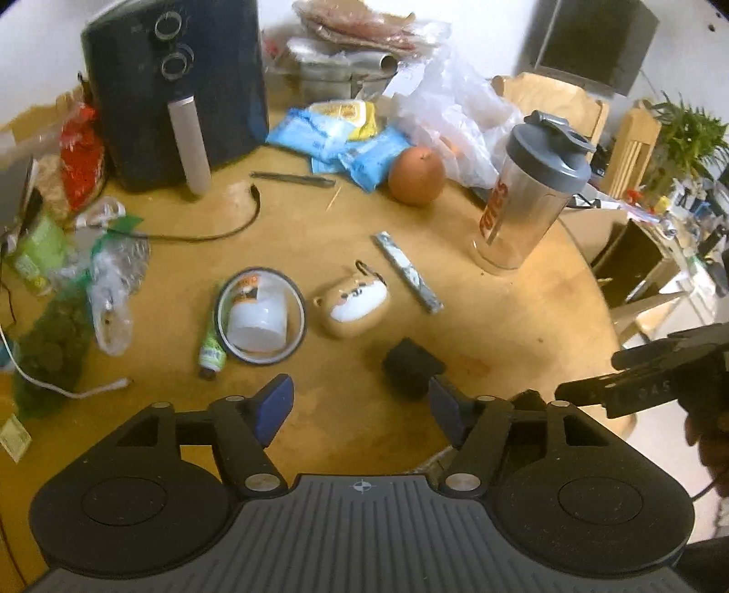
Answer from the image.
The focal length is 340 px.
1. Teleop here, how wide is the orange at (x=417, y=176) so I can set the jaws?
Roughly 2.9 in.
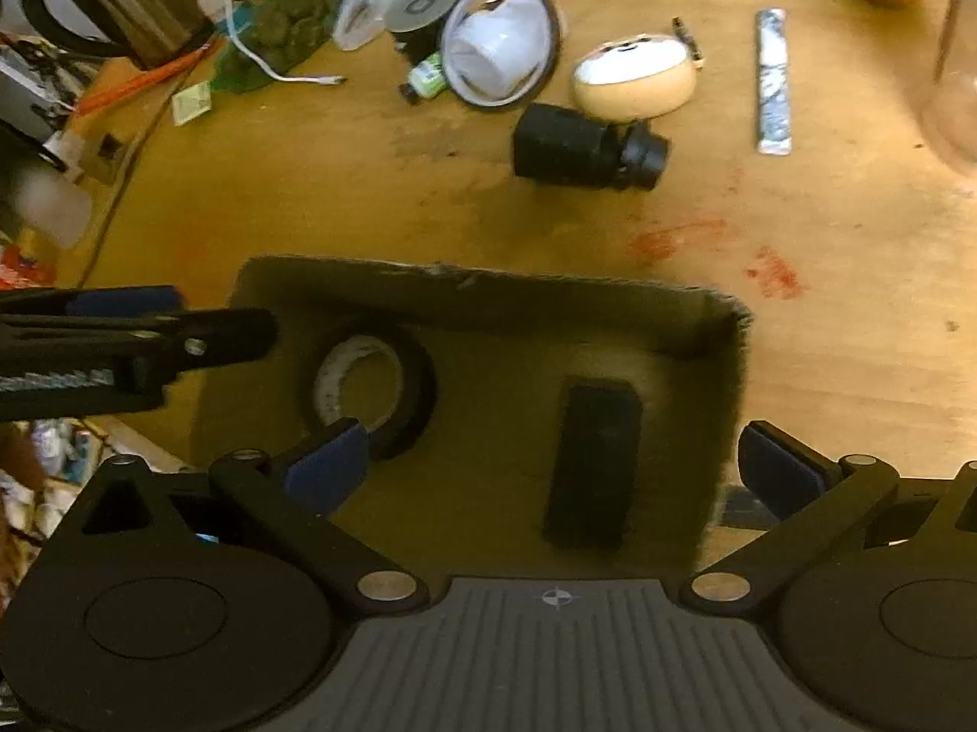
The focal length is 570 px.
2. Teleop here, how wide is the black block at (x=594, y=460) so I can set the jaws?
Roughly 1.4 in.
